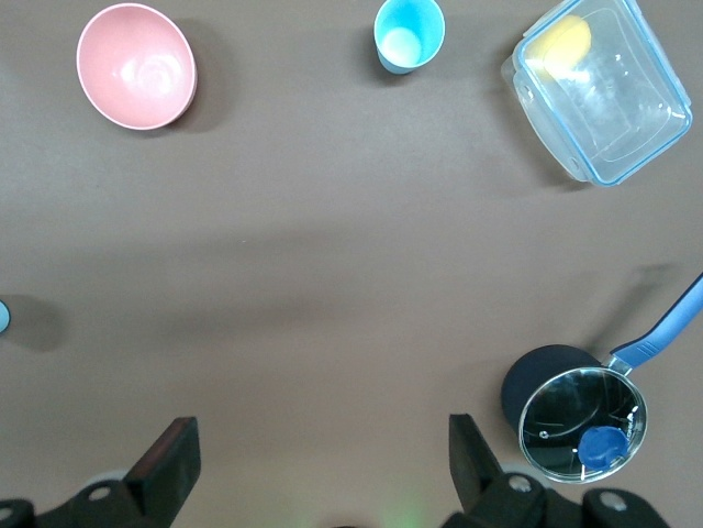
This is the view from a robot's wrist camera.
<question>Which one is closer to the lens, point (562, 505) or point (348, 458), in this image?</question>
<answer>point (562, 505)</answer>
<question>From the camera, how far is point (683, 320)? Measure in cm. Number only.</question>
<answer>52.3</answer>
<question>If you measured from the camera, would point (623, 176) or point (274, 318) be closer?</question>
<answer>point (623, 176)</answer>
